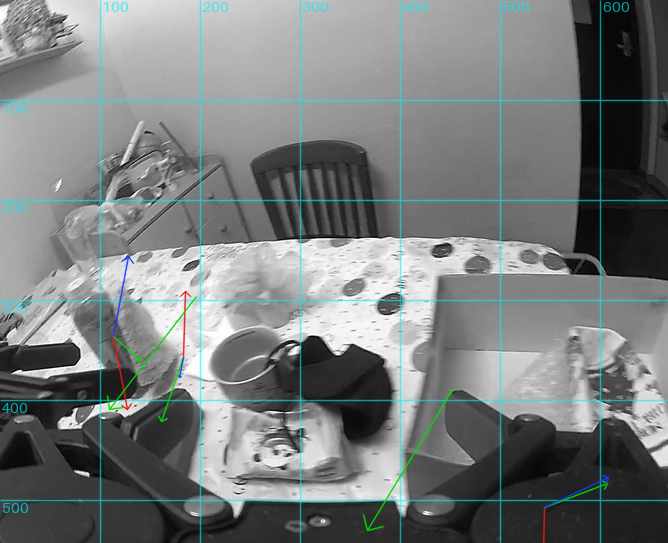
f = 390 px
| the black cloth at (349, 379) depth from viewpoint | 14.2 inches |
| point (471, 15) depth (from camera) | 35.4 inches |
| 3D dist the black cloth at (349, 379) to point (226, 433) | 6.1 inches |
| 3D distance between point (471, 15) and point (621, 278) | 37.8 inches |
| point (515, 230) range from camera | 49.4 inches |
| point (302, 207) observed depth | 54.2 inches |
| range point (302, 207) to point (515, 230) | 29.9 inches |
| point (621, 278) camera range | 12.2 inches |
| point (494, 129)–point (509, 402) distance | 39.5 inches |
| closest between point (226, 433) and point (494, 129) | Point (226, 433) |
